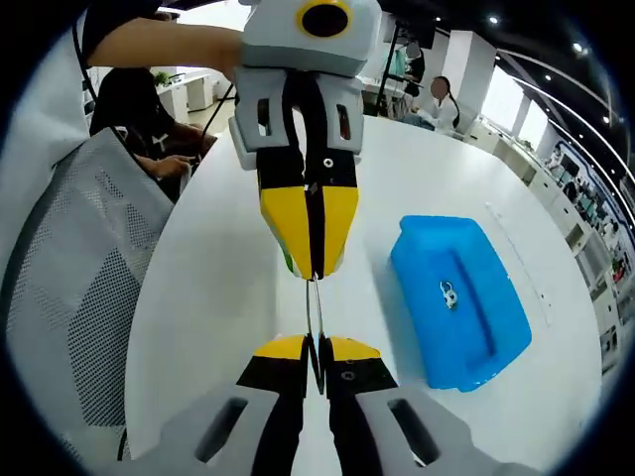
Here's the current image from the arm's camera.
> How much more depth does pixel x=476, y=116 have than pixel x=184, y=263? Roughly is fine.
The gap is 132 cm.
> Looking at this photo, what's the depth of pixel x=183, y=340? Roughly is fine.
Somewhere near 14 cm.
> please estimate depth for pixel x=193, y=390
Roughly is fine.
Pixel x=193, y=390 sits about 11 cm away.
